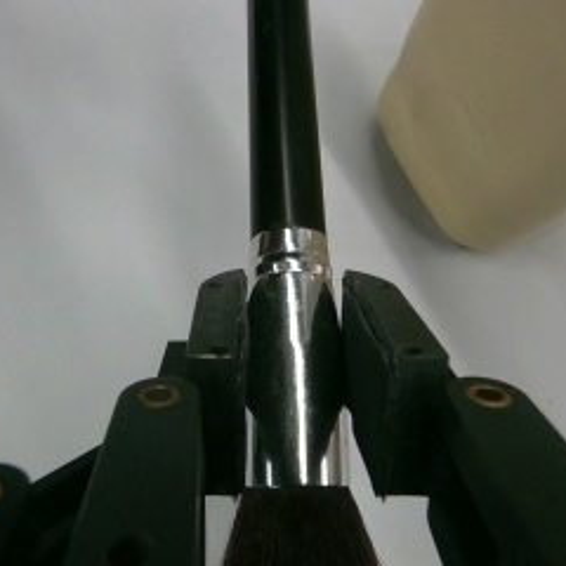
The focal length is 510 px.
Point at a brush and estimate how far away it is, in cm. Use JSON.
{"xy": [298, 524], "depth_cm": 7.0}
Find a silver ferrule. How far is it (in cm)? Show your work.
Location: (295, 338)
Edges: (294, 229), (294, 484)
Apparent size = 484 - 229 = 255 px
True size ≈ 4.1 cm
Depth = focal length * true size / apparent size = 510 * 4.1 / 255 = 8.2 cm
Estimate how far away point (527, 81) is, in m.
0.131
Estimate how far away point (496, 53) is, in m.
0.136
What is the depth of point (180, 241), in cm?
19.5
